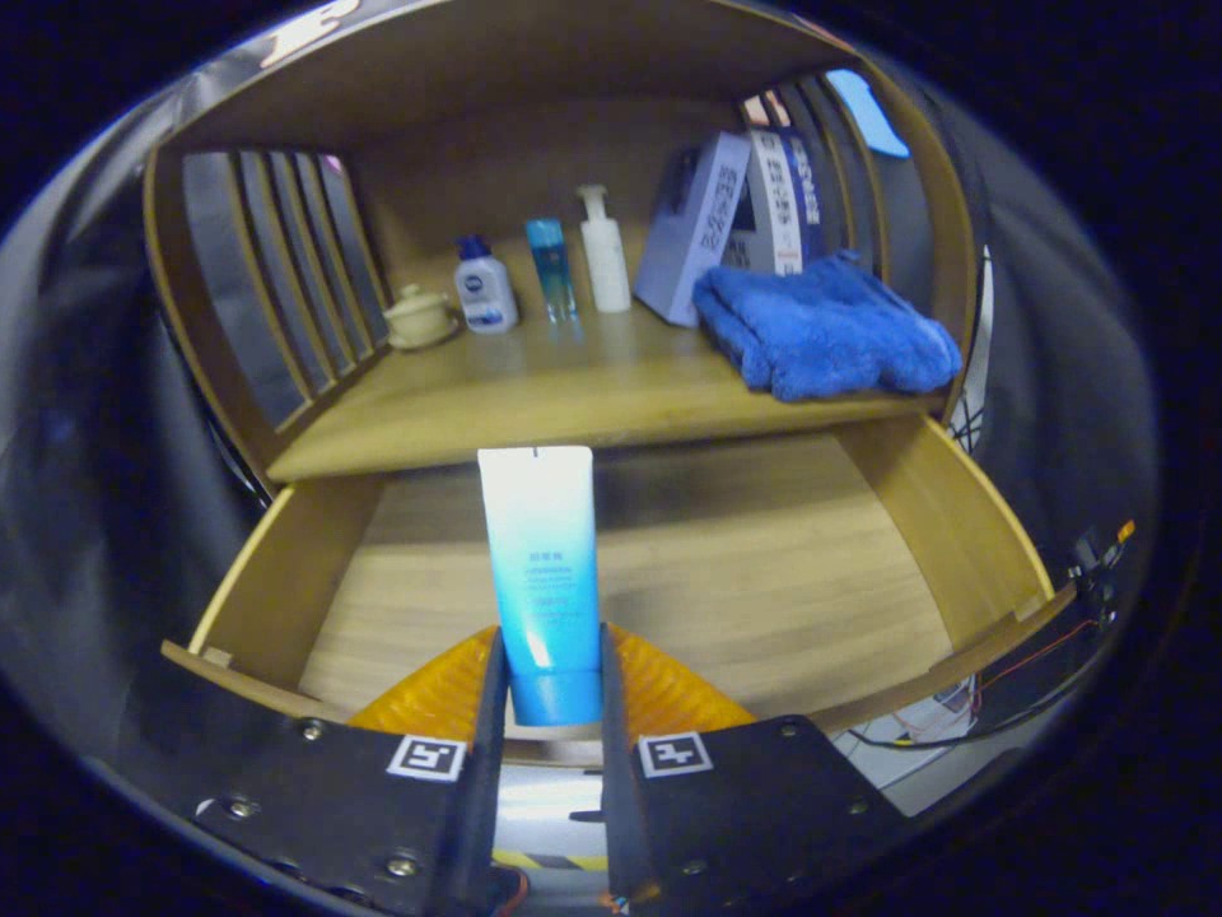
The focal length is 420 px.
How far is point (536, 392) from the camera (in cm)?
30.5
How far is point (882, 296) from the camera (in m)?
0.214
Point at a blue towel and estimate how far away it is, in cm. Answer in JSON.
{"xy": [821, 331], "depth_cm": 20.1}
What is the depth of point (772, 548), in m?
0.280
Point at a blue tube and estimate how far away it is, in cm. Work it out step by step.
Position in the image: (540, 573)
Edge pixels: (493, 598), (599, 593)
Apparent size = √((599 − 493)² + (598 − 593)²) = 106 px
Actual size ≈ 3.4 cm
Distance = focal length × actual size ÷ apparent size = 420 × 3.4 ÷ 106 = 13.5 cm
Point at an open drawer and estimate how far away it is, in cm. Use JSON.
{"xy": [751, 573], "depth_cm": 26.8}
